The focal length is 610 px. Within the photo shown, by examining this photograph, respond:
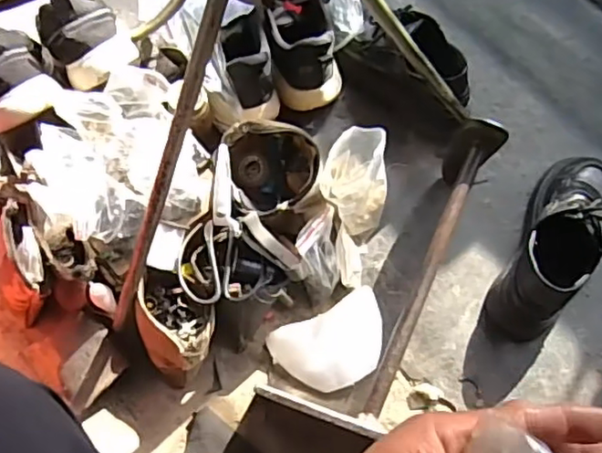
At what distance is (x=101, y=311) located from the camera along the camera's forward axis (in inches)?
26.44

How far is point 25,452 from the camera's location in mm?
294

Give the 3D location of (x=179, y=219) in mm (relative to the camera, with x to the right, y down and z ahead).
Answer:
(-135, -8, 681)

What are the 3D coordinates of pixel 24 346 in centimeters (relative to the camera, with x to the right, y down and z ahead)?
(-30.5, 13.2, 67.7)

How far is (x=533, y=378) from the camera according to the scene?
70.2cm

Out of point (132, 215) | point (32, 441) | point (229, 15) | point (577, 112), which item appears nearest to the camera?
point (32, 441)

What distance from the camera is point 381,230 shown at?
2.490 ft

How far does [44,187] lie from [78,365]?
19.1cm

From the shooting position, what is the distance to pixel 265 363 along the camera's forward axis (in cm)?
70.6

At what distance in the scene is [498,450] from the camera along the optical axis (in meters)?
0.279

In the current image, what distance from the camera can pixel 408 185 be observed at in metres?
0.781

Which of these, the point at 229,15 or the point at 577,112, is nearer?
the point at 229,15

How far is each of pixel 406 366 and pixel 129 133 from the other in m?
0.400

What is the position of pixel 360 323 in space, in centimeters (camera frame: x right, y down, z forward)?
(6.9, 11.2, 70.7)

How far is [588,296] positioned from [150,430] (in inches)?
20.78

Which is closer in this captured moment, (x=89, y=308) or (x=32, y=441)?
(x=32, y=441)

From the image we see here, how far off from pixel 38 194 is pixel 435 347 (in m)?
0.464

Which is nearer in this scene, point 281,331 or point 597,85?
point 281,331

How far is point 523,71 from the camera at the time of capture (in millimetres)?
847

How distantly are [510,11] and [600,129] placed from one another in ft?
0.704

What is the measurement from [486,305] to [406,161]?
0.215 meters

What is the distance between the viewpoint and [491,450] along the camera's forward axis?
0.279 m

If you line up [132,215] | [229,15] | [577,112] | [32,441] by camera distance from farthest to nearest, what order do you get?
[577,112]
[229,15]
[132,215]
[32,441]
